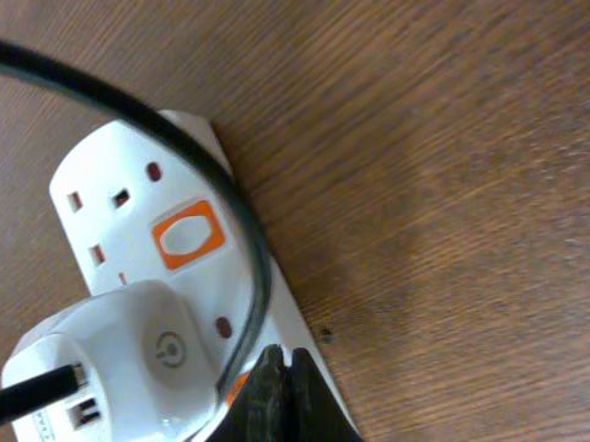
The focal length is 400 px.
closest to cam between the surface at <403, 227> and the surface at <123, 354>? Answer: The surface at <123, 354>
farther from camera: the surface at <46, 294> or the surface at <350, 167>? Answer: The surface at <46, 294>
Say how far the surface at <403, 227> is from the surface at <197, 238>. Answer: Roughly 66 mm
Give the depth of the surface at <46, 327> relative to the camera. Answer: Roughly 118 mm
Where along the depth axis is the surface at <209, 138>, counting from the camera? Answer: Roughly 145 mm
